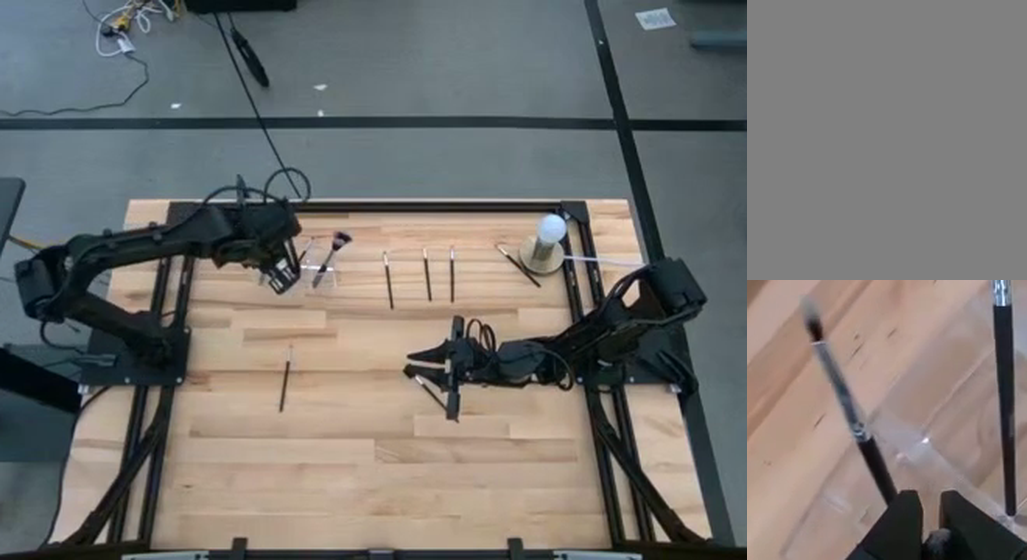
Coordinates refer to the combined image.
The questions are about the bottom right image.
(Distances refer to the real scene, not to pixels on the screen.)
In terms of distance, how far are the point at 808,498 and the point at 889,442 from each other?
2.18 inches

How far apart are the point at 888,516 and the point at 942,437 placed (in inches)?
5.56

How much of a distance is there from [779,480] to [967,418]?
109mm

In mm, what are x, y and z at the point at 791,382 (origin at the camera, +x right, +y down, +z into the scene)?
(-53, -21, 251)

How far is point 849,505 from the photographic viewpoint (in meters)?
0.237

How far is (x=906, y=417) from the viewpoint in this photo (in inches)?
9.15

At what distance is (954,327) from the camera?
229 mm

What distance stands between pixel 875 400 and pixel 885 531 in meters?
0.159

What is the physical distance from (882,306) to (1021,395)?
8.6 centimetres

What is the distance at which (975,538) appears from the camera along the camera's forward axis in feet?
0.255

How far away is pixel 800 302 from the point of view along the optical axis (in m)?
0.252

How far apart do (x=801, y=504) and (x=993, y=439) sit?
10.9 cm

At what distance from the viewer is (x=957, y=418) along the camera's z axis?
0.226 m

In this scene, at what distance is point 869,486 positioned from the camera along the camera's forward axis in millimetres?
235

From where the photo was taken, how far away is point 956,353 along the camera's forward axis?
0.748 feet

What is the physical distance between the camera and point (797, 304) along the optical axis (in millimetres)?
253

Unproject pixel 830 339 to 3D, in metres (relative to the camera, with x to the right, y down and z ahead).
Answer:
(-0.031, -0.043, 0.246)

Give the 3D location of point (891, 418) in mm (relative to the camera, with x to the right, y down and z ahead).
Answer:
(2, 0, 234)
